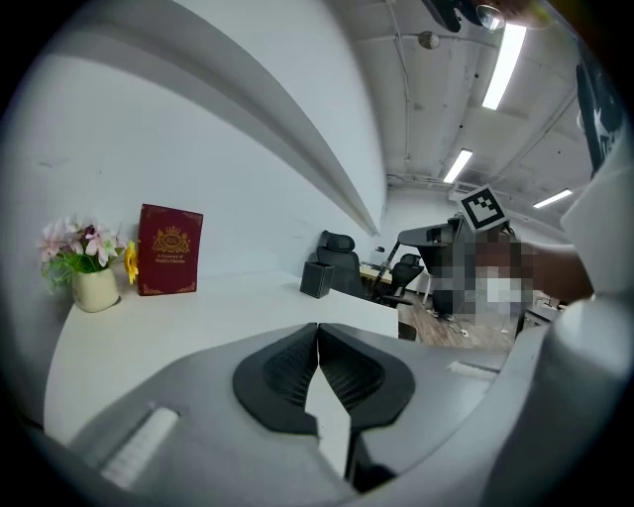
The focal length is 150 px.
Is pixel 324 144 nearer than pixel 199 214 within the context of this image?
No

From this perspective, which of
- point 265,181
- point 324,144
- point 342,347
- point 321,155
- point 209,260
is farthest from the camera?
point 321,155

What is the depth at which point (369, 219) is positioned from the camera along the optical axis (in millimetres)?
2379

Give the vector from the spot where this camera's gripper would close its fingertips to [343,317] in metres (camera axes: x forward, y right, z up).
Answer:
(0.299, 0.067, -0.137)

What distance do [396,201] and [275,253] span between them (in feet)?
15.336

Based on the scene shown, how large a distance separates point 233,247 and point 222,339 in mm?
393

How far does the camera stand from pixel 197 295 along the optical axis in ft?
1.104

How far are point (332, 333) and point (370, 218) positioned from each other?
95.47 inches

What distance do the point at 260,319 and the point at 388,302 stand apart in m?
1.194

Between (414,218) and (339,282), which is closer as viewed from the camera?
(339,282)

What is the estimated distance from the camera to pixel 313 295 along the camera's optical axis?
52.6 centimetres

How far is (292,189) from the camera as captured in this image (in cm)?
77.3

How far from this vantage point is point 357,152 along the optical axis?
44.58 inches

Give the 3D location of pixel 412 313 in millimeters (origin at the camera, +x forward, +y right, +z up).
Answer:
(2365, 1750, -1136)

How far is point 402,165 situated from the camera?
3.063 m

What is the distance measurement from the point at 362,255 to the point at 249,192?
2.653 metres

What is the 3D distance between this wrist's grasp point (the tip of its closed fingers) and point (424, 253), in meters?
0.247

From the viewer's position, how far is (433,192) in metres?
3.746

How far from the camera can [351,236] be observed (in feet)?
6.484

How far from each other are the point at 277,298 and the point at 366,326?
0.912ft

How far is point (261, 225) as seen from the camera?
2.101 feet

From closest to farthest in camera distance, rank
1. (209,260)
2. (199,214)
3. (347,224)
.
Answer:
(199,214), (209,260), (347,224)

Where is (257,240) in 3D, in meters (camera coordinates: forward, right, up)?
(0.639, -0.269, 0.052)

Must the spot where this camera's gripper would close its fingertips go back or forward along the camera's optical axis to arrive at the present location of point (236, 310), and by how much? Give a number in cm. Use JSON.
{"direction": "forward", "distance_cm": 22.0}

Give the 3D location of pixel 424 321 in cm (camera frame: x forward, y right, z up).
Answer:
(206.1, 179.6, -116.9)

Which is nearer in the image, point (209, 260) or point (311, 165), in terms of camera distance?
point (209, 260)

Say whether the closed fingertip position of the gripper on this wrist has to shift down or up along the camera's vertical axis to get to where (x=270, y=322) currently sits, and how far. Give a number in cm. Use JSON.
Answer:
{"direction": "down", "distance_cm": 11.0}
